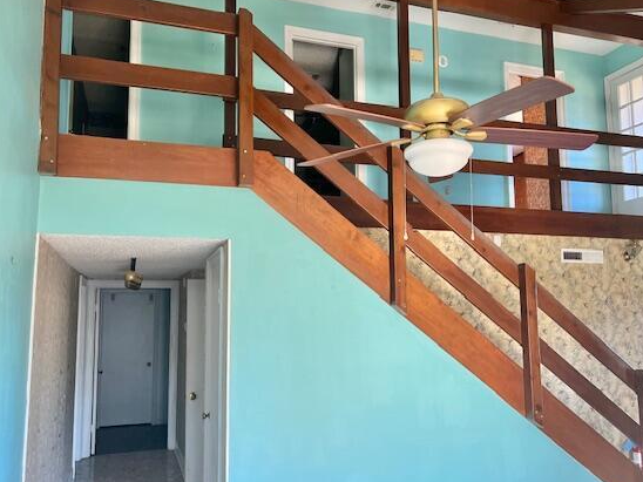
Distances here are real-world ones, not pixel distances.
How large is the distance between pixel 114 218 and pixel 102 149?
1.33ft

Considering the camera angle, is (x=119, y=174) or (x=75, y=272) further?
(x=75, y=272)

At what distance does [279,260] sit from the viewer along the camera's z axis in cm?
344

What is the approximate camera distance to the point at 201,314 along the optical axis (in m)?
5.67

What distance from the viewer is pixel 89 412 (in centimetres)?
665

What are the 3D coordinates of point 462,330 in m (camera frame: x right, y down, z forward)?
(0.96, 0.61, 3.71)

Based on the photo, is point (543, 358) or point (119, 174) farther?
point (543, 358)

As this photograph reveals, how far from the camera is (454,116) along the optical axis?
8.37 ft

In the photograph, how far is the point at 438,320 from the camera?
367cm

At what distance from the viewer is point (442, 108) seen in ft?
8.33

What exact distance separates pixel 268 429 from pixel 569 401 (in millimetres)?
3545

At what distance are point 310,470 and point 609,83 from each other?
6.21m

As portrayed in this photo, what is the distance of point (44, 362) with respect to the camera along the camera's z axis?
11.3 feet

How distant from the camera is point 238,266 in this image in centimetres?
336

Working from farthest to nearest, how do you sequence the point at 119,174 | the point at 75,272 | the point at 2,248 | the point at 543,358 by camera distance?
the point at 75,272 → the point at 543,358 → the point at 119,174 → the point at 2,248

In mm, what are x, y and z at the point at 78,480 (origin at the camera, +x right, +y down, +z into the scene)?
(-2518, 2478, 5681)

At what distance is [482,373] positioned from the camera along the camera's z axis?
3.72 meters

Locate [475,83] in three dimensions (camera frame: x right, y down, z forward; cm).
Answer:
(181, -184, 642)

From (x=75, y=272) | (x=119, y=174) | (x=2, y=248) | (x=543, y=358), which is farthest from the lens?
(x=75, y=272)

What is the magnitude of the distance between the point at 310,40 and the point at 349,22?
1.63 ft

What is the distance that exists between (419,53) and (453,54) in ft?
1.52

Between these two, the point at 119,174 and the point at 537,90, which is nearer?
the point at 537,90

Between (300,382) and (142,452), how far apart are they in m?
4.48
